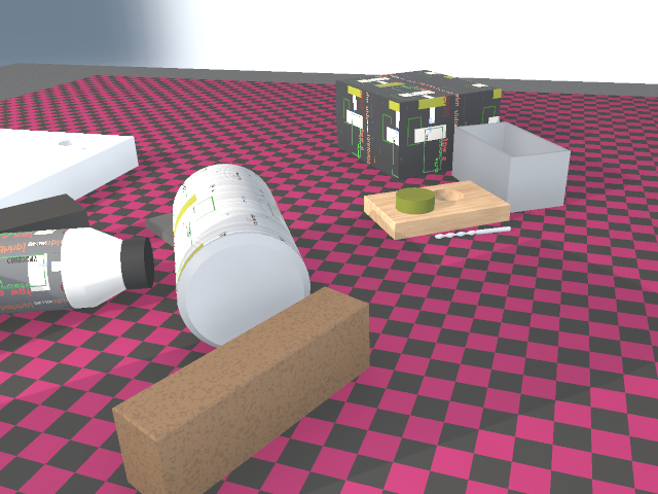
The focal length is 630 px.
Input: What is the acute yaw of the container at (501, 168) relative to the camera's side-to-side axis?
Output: 75 degrees
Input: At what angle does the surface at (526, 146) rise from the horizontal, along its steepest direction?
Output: 90 degrees
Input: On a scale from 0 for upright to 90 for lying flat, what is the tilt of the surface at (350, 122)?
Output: 0 degrees
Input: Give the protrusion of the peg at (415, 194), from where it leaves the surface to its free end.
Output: 1 cm
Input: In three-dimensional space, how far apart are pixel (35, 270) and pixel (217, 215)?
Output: 11 cm
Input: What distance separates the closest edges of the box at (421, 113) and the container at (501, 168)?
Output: 1 cm
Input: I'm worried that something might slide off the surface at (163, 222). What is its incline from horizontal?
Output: 0 degrees
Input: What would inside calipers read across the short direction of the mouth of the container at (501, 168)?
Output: 4 cm
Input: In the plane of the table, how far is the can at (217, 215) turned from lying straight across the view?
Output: 76 degrees
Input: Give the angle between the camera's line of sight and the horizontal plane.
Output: 25 degrees
